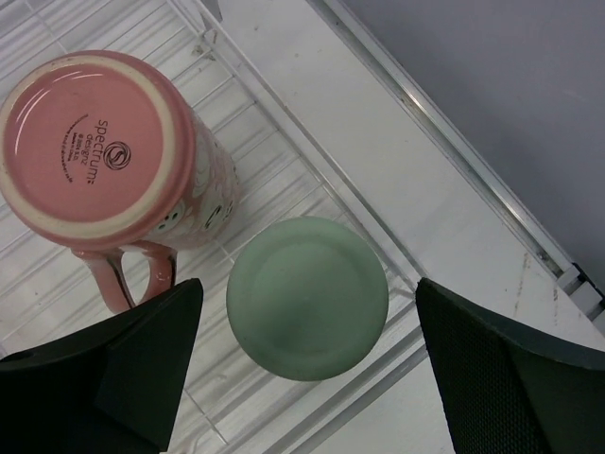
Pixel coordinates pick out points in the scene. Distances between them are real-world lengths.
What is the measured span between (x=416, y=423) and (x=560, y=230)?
21.0 cm

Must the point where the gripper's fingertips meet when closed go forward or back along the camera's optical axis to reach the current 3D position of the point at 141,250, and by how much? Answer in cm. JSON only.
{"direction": "forward", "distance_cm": 4.1}

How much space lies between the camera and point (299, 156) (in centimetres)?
31.9

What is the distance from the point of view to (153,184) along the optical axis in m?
0.15

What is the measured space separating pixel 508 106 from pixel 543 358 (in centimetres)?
27.3

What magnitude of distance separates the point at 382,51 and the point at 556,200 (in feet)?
0.67

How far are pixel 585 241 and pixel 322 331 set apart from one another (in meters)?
0.29

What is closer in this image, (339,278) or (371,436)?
(339,278)

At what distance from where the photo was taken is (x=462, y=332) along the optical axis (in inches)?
3.99

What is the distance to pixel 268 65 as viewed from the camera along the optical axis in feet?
1.06

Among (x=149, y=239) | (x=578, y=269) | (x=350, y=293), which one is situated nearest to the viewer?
(x=350, y=293)

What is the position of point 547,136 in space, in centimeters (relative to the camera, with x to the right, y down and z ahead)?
(17.9, -7.2, 27.7)

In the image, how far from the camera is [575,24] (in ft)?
0.68

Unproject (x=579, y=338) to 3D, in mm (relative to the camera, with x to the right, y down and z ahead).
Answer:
(231, 90, 316)

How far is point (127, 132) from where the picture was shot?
154 mm

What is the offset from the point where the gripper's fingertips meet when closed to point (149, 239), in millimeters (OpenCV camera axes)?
(-73, -15, 23)

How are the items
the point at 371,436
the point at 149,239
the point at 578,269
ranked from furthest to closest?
the point at 578,269
the point at 371,436
the point at 149,239

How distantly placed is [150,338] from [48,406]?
0.04m

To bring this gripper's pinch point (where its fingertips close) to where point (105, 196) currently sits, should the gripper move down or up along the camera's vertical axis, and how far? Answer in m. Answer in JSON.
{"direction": "up", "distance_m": 0.033}

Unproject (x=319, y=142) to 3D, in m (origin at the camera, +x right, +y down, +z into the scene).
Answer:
(0.009, -0.078, 0.320)

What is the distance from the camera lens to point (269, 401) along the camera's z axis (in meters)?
0.30

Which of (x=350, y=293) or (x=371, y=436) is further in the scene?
(x=371, y=436)

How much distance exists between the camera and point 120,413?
0.09m

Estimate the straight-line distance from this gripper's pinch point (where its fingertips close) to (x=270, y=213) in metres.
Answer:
0.17

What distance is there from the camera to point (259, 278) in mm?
140

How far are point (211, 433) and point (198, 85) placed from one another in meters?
0.29

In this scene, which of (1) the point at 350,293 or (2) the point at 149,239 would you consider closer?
(1) the point at 350,293
